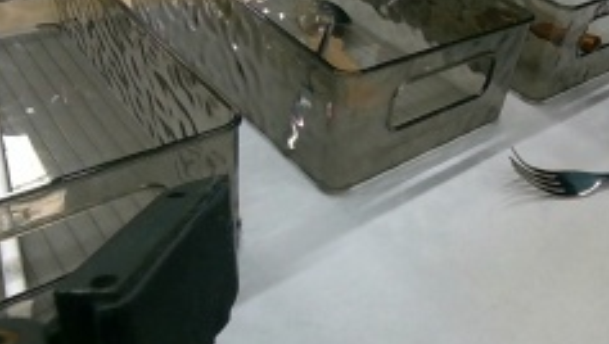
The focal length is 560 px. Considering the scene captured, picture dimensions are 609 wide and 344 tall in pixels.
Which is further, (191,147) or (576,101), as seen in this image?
(576,101)

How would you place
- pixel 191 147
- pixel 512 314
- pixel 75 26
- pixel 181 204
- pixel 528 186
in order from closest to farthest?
pixel 181 204, pixel 191 147, pixel 512 314, pixel 528 186, pixel 75 26

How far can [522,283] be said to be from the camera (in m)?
0.261

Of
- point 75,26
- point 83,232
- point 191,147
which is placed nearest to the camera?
point 191,147

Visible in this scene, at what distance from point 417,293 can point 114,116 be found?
20.5 cm

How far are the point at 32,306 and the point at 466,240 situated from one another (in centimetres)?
19.1

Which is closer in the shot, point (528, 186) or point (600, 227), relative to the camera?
point (600, 227)

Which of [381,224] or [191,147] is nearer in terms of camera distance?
[191,147]

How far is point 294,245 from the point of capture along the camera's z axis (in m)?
0.277

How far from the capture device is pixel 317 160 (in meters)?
0.299

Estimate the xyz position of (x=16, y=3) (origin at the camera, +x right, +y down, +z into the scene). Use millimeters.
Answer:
(-189, -113, 407)

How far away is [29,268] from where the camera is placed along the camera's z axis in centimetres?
25.5

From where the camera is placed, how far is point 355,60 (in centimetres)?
41.5

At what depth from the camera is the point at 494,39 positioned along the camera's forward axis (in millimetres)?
303

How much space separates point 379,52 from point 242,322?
256mm

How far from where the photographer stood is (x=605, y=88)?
0.412 m

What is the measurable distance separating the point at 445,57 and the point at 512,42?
61 millimetres

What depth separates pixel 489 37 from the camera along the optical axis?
0.299 metres

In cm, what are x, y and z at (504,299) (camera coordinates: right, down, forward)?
(9.5, 6.1, 25.3)

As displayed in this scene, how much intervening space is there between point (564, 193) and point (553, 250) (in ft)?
0.165

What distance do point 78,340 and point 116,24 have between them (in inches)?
10.62

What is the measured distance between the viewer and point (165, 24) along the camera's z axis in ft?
1.333

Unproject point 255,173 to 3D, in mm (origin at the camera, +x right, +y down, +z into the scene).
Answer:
(-25, 1, 317)
